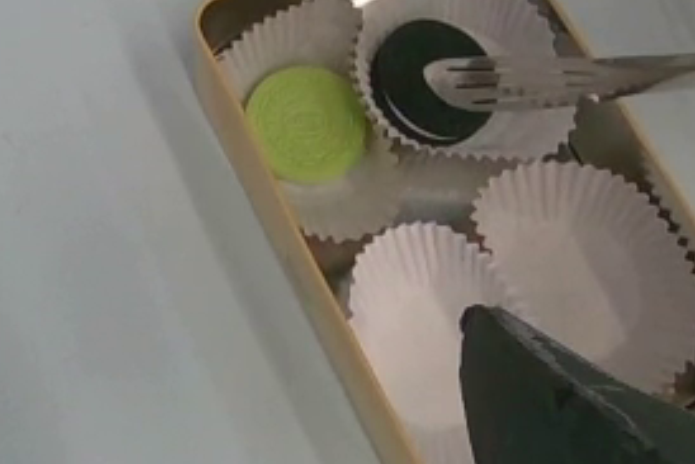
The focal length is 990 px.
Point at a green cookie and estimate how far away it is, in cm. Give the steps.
Pixel: (305, 120)
Opposite edges: (281, 70), (336, 179)
Size in pixels = sqrt((336 - 281)^2 + (179 - 70)^2) = 122 px
Real size: about 4.5 cm
Depth = focal length * real size / size in pixels = 990 * 4.5 / 122 = 36.5 cm
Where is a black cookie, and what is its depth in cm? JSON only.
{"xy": [419, 72], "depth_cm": 35.2}
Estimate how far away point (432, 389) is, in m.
0.34
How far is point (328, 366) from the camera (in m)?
0.34
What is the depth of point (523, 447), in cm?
12.0
